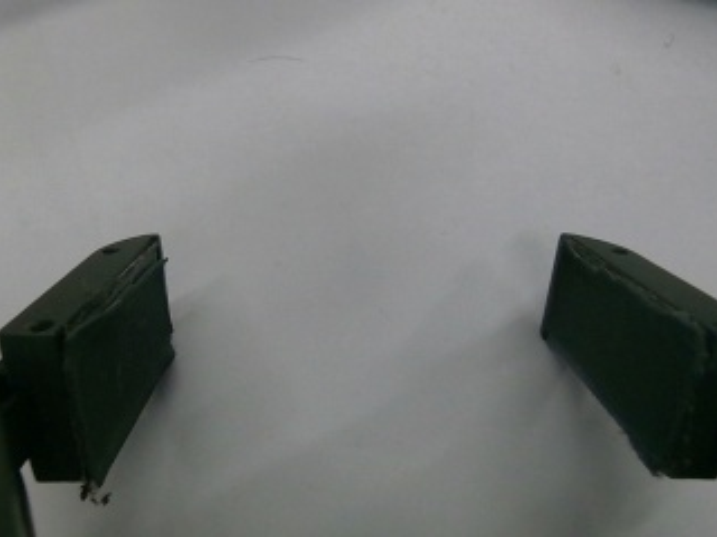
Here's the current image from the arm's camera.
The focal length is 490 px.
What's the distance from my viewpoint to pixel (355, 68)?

approx. 14.3 centimetres

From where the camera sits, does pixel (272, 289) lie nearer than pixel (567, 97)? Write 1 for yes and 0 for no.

1

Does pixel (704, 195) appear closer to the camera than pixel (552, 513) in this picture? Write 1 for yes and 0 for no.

0

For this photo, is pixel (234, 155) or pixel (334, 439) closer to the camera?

pixel (334, 439)

